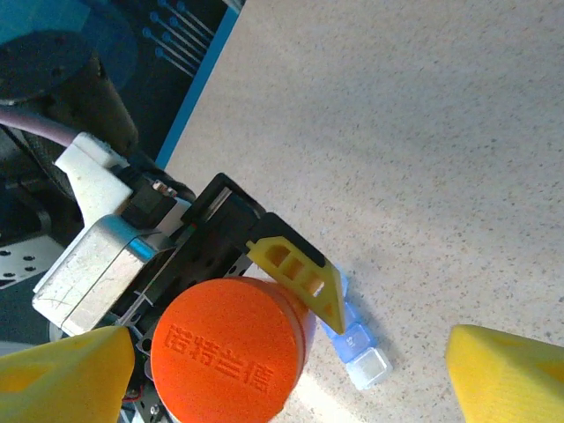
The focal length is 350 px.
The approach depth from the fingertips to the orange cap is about 12mm.
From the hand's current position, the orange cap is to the left.
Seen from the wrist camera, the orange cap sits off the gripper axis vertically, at 16mm down.
